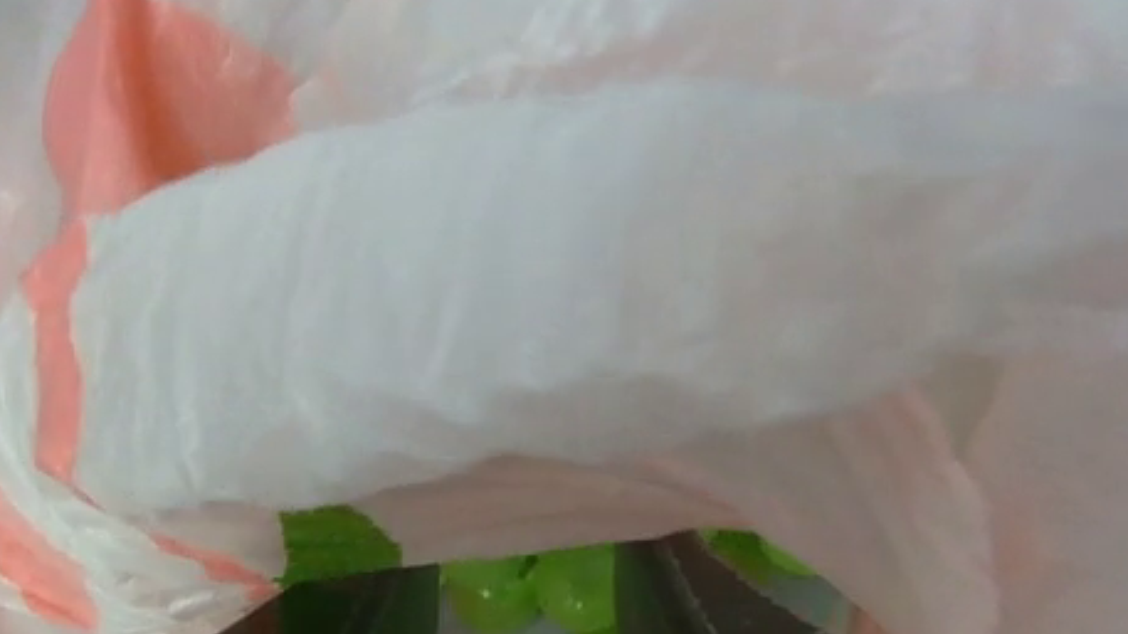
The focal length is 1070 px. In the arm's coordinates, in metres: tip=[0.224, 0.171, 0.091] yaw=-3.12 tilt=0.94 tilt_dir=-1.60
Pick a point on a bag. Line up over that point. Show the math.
Bag: pixel (566, 166)
Going straight down, the gripper lands at: (527, 504)
Gap right in the picture ≈ 0.002 m
Gap up in the picture ≈ 0.035 m
Picture right, in the arm's axes = (cos(yaw), sin(yaw)) = (cos(-3.12), sin(-3.12)) = (-1.000, -0.022)
Picture up, in the arm's axes = (-sin(yaw), cos(yaw)) = (0.022, -1.000)
Move = gap right × picture right + gap up × picture up = 0.002 × (-1.000, -0.022) + 0.035 × (0.022, -1.000) = (-0.001, -0.035) m
Target = tip + move = (0.224, 0.171) + (-0.001, -0.035) = (0.223, 0.136) m
Length of the move = √((-0.001)² + (-0.035)²) = 0.035 m
Lined up already (within 0.02 m)? 0.035 ≥ 0.02, so no
